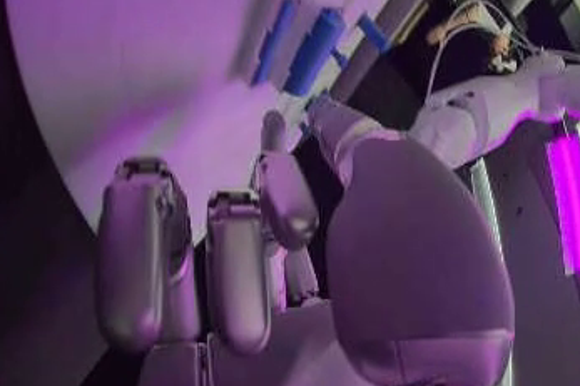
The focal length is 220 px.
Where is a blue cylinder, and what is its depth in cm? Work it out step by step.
Pixel: (318, 47)
Edges: (290, 93), (337, 12)
Span in pixels = √((337 − 290)² + (93 − 12)²) = 94 px
Physical span ≈ 6.2 cm
Depth = focal length × physical span / span in pixels = 220 × 6.2 / 94 = 14.5 cm
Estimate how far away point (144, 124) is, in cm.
9.2
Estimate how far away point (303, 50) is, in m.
0.15
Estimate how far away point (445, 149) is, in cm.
29.8
